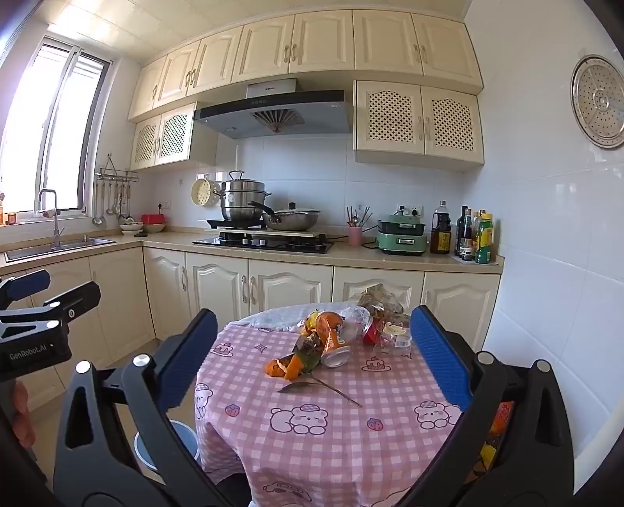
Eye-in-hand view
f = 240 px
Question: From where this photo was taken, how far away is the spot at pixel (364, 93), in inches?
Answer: 44.8

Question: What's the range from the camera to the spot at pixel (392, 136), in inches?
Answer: 45.1

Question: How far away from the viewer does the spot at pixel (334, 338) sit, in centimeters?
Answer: 37.5

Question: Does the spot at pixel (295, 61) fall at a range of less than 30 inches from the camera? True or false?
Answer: False.

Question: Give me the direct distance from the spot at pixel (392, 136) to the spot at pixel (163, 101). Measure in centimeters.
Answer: 159.2

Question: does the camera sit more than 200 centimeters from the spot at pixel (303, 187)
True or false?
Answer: False.

